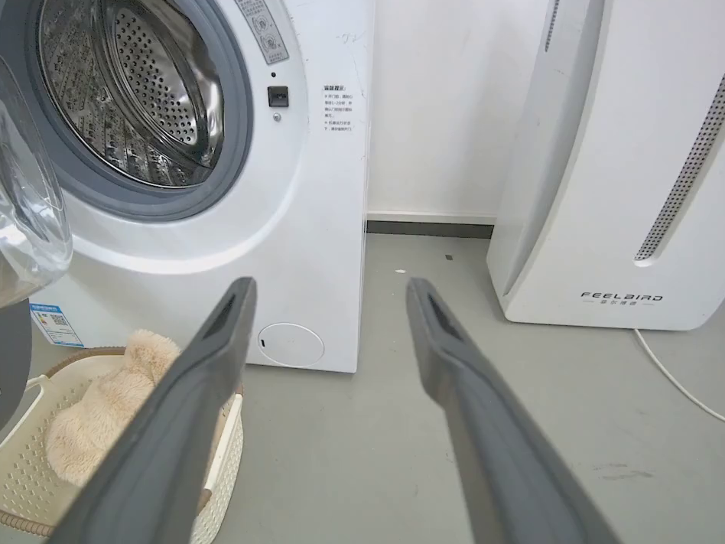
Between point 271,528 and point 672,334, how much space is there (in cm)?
82.3

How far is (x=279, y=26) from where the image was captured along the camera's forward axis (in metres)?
0.358

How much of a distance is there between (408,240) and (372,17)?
72.9 centimetres

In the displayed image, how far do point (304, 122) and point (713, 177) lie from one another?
0.590m

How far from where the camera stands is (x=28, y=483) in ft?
1.389

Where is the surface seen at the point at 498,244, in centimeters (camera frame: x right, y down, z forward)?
(29.8, -6.2, 86.2)

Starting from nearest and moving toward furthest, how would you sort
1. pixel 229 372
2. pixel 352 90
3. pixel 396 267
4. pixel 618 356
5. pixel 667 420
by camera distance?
pixel 229 372 → pixel 352 90 → pixel 667 420 → pixel 618 356 → pixel 396 267

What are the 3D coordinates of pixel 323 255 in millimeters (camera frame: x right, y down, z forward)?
(-54, -23, 508)

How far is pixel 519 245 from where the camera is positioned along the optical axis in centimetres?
73.5

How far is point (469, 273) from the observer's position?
95.2 cm

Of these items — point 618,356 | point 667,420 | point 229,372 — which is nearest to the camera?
point 229,372

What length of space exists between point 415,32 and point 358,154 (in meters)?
0.522

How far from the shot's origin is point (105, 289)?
1.877 ft

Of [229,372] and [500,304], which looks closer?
[229,372]

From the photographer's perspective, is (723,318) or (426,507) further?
(723,318)

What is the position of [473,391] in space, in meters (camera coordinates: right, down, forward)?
(0.022, 0.024, 0.078)

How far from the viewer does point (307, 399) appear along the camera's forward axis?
0.650m

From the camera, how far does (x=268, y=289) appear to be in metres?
0.550

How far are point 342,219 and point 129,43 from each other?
1.729ft

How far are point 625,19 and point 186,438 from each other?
0.618 meters

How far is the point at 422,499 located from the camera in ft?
1.749

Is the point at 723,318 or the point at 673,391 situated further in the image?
the point at 723,318

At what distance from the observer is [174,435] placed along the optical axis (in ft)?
0.199
